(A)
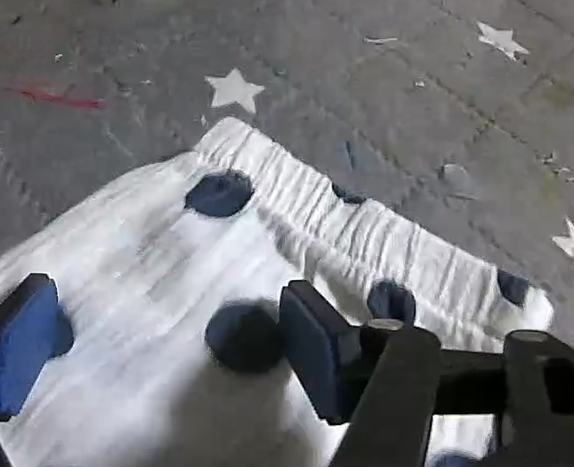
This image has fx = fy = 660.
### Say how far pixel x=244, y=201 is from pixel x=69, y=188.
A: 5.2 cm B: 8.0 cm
A

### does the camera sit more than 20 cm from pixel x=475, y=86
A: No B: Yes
B

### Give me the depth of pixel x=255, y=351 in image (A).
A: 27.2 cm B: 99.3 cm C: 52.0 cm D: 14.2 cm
D

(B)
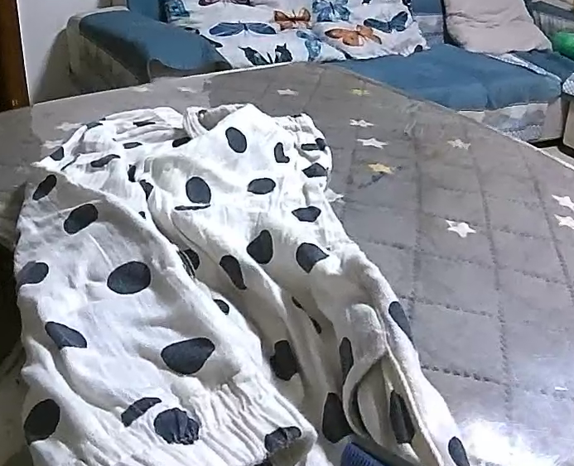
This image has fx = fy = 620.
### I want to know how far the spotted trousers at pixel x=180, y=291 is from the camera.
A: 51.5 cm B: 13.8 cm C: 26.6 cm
C

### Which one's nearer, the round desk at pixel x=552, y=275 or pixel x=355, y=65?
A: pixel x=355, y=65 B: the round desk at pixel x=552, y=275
B

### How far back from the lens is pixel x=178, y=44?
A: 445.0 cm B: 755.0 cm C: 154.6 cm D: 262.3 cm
C

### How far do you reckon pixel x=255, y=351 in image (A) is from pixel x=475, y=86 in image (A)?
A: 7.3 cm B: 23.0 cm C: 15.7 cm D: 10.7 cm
C

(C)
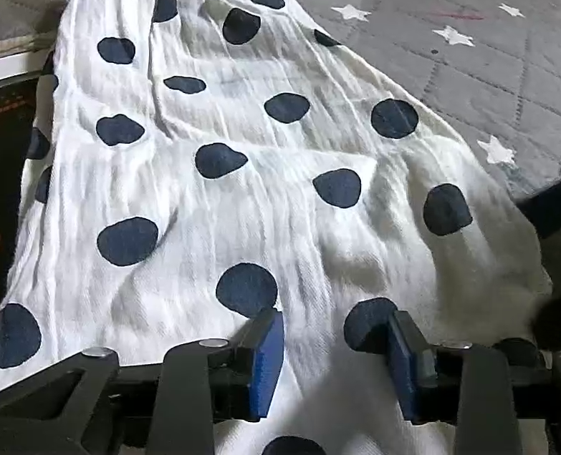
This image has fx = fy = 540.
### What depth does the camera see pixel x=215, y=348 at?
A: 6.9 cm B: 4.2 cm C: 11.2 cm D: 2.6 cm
C

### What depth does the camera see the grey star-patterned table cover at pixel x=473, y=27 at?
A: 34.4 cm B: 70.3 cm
A

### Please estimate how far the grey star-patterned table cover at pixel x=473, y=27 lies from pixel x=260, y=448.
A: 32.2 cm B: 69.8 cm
A

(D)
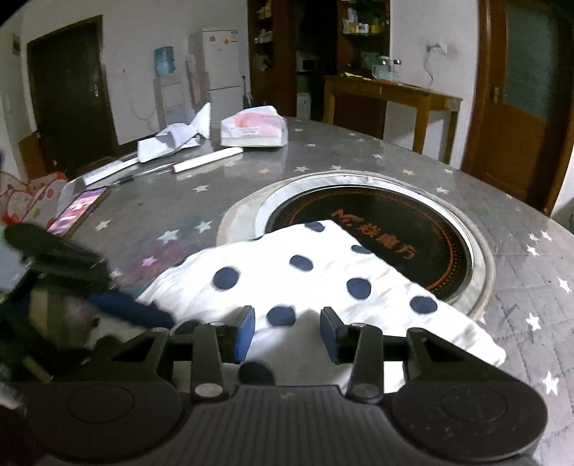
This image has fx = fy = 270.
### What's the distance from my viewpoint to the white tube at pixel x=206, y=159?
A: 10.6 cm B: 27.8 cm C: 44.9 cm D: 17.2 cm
C

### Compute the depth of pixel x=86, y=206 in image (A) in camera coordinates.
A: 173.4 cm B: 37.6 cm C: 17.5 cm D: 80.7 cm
C

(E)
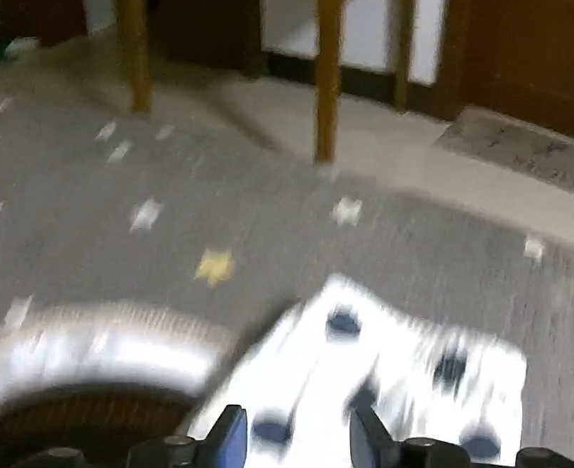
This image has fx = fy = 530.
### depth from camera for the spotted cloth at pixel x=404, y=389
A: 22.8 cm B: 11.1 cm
A

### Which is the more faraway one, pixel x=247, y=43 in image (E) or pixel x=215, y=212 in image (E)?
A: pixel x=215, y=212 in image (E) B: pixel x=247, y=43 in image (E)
B

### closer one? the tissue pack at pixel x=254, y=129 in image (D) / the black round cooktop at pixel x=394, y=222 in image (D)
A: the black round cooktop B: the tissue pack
A

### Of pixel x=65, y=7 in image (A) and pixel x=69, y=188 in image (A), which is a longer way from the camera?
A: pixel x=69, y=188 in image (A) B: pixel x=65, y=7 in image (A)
B

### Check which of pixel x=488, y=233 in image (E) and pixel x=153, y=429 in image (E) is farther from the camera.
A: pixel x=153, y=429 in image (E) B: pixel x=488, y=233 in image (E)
B

